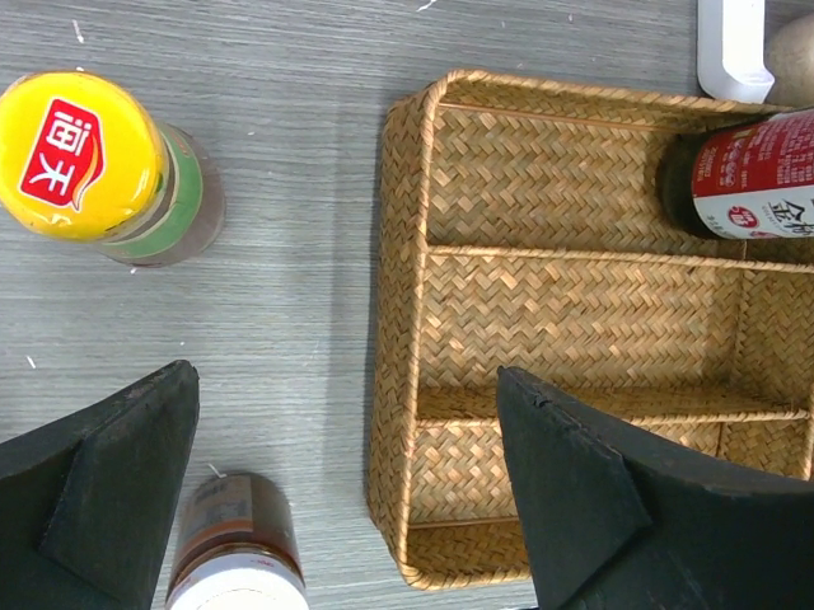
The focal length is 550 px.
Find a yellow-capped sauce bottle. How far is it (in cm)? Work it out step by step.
Pixel: (102, 177)
Endpoints: (57, 238), (146, 112)
Size in the image = √((146 - 57)² + (238 - 112)²) = 154 px
True size ≈ 3.0 cm
Depth = focal length × true size / size in the image = 550 × 3.0 / 154 = 10.7 cm
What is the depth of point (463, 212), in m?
0.318
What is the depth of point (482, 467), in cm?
34.1
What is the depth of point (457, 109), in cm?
30.7
